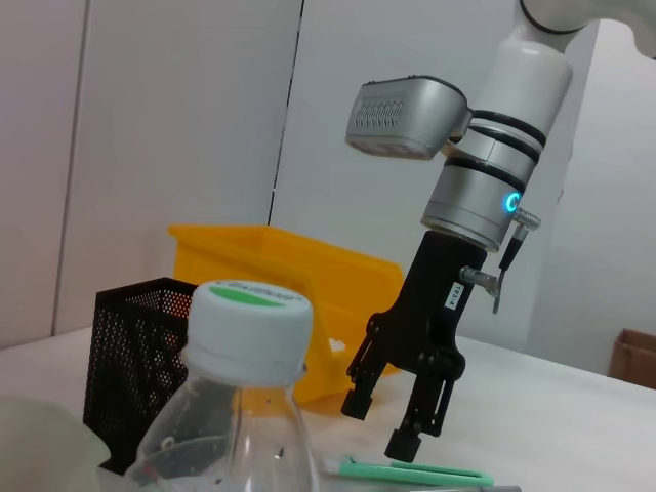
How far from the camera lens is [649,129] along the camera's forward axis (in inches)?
94.81

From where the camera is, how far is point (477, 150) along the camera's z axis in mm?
433

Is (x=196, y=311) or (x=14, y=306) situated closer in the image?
(x=196, y=311)

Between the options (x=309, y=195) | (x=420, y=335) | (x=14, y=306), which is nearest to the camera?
(x=420, y=335)

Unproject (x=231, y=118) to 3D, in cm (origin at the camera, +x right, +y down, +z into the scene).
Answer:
(-12.0, -17.4, 83.2)

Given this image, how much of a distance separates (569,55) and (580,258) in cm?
191.1

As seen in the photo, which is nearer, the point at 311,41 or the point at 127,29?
the point at 127,29

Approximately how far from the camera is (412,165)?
3.006ft

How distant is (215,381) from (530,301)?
2.590 feet

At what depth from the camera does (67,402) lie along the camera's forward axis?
1.555 ft

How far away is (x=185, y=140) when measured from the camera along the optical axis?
0.747 metres

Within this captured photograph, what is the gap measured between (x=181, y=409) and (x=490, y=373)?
2.073 ft

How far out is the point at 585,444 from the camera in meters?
0.568

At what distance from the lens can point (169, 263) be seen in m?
0.768

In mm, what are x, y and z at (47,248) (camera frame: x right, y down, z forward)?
(-252, 0, 580)

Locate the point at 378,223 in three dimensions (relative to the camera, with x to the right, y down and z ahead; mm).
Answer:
(87, -38, 944)

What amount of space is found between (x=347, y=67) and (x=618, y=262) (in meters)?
1.990

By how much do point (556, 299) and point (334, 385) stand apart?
2.320 m

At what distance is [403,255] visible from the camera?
93.4 centimetres

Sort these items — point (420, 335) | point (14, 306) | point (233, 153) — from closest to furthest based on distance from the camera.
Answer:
point (420, 335) < point (14, 306) < point (233, 153)

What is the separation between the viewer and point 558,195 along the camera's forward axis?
0.846 meters

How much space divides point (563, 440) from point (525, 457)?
0.073 meters

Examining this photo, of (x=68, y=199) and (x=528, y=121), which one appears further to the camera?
(x=68, y=199)
